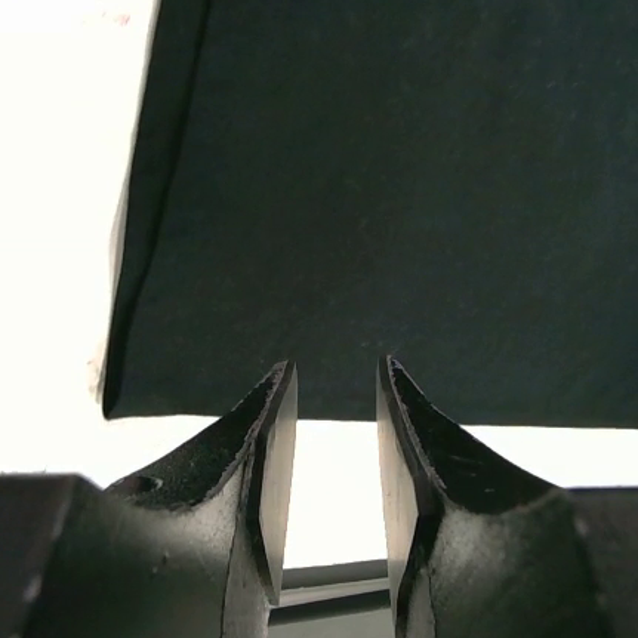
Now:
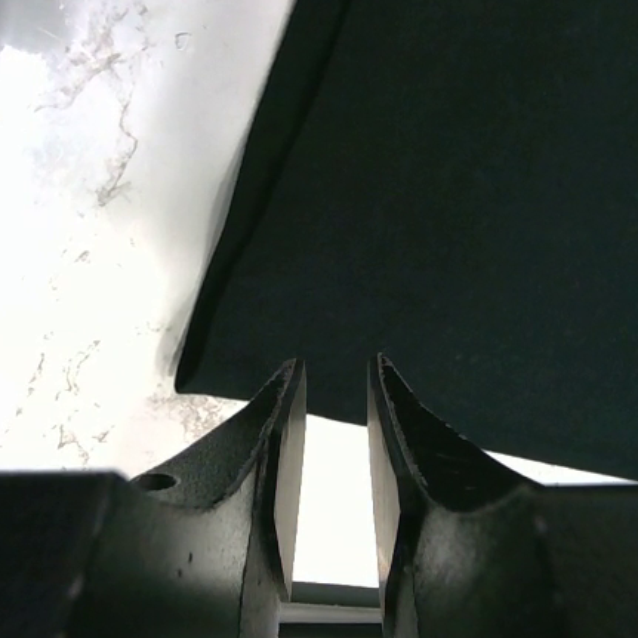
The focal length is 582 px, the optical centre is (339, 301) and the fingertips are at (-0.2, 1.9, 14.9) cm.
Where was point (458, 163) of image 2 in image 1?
[328, 174]
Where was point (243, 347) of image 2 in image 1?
[160, 368]
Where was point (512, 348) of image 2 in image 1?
[414, 328]
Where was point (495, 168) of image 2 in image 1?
[363, 173]
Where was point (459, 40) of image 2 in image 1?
[308, 68]
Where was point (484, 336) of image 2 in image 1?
[385, 322]
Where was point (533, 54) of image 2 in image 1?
[378, 69]
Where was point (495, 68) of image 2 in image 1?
[345, 87]
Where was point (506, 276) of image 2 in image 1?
[394, 265]
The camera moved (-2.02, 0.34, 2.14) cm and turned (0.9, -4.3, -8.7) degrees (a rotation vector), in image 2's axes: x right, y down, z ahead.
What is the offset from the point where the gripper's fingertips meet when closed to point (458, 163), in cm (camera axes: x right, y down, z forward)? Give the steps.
In image 1: (328, 174)
Lens distortion: small
With the camera's turn undone = (328, 174) rotated by (-0.9, 4.3, 8.7) degrees = (390, 186)
Disparity in x = 390 − 458 = -68 px
Pixels from centre = 390 − 339 = 51 px
Depth = (focal length × move right − pixels from centre × move ahead) / disparity = (582 × (-2.02) − 51 × 2.14) / (-68) = (-1175.64 − 109.14) / (-68) = -1284.78 / (-68) = 18.9 cm
Right of the camera = (x − centre x) × depth / focal length = (458 − 339) × 18.9 / 582 = 3.9 cm
Down from the camera = (y − centre y) × depth / focal length = (163 − 301) × 18.9 / 582 = -4.5 cm
From the fingertips = (right, down, depth) − fingertips = (3.9, -4.5, 18.9) − (-0.2, 1.9, 14.9) = (4.1, -6.4, 4.0) cm
Between the fingers? no
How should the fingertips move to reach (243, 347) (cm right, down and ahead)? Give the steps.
In image 1: (160, 368)
Lens distortion: small
With the camera's turn undone = (160, 368) rotated by (-0.9, 4.3, 8.7) degrees = (198, 352)
Disparity in x = 198 − 243 = -45 px
Pixels from centre = 198 − 339 = -141 px
Depth = (focal length × move right − pixels from centre × move ahead) / disparity = (582 × (-2.02) − (-141) × 2.14) / (-45) = (-1175.64 − (-301.74)) / (-45) = -873.9 / (-45) = 19.4 cm
Right of the camera = (x − centre x) × depth / focal length = (243 − 339) × 19.4 / 582 = -3.2 cm
Down from the camera = (y − centre y) × depth / focal length = (347 − 301) × 19.4 / 582 = 1.5 cm
From the fingertips = (right, down, depth) − fingertips = (-3.2, 1.5, 19.4) − (-0.2, 1.9, 14.9) = (-3.0, -0.4, 4.5) cm
Between the fingers? no
